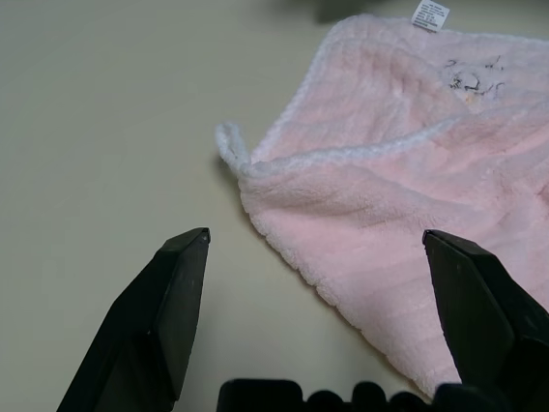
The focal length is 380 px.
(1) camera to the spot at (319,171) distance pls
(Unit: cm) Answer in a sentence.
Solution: The camera sees the spot at (319,171) at a depth of 20.6 centimeters.
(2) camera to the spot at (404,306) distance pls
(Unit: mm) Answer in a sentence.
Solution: Looking through the camera, the spot at (404,306) is about 184 millimeters away.
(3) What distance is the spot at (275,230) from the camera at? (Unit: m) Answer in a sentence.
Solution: Looking through the camera, the spot at (275,230) is about 0.210 meters away.
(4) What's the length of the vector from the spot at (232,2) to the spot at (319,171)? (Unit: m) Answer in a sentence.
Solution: The real-world distance between the spot at (232,2) and the spot at (319,171) is approximately 0.278 meters.
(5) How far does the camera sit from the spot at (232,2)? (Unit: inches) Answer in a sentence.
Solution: The spot at (232,2) has a depth from the camera of 15.5 inches.
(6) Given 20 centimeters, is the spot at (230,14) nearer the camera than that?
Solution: No
